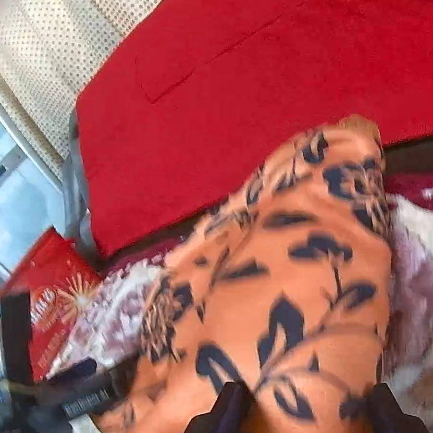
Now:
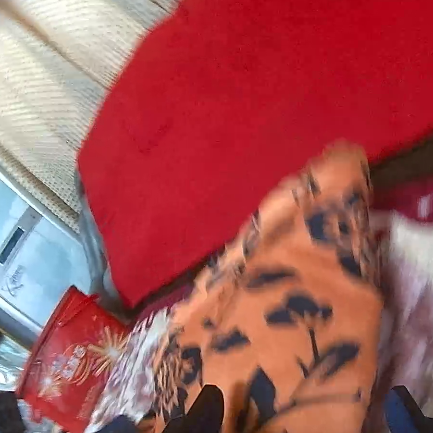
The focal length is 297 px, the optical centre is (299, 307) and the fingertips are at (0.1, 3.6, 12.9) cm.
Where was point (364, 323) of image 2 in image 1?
[379, 269]
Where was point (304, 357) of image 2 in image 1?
[330, 290]
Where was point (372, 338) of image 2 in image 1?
[386, 284]
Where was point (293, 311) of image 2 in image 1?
[317, 248]
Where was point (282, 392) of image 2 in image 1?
[310, 318]
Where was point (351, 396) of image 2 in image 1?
[371, 329]
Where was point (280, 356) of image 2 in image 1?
[306, 286]
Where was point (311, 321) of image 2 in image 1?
[334, 259]
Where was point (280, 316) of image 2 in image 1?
[302, 252]
